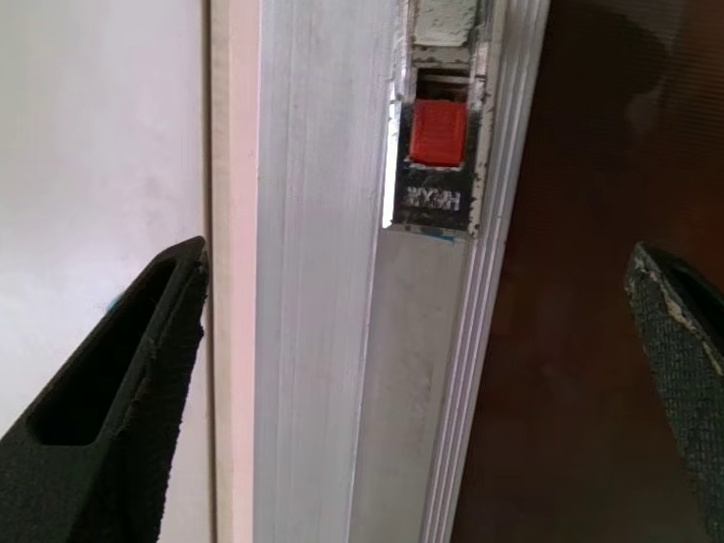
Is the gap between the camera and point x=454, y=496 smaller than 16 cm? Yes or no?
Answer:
No
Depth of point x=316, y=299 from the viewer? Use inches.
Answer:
8 in
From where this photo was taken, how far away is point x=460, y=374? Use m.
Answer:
0.19 m
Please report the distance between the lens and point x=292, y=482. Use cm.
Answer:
22 cm
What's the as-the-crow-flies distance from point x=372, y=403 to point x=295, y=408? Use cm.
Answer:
3 cm
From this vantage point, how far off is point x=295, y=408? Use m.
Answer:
0.21 m
